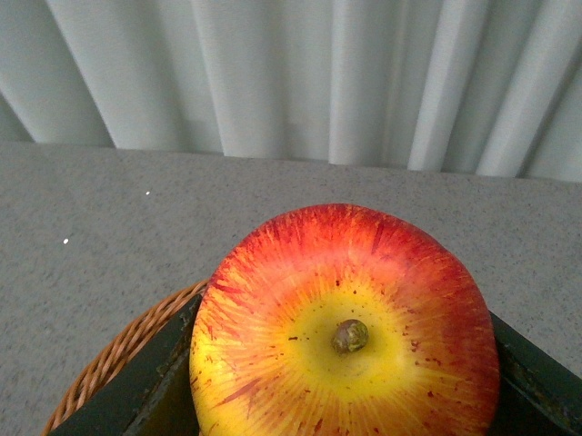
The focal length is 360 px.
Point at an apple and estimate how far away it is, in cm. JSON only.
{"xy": [342, 324], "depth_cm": 7.0}
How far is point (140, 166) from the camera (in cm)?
48.8
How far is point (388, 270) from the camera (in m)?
0.072
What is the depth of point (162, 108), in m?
0.484
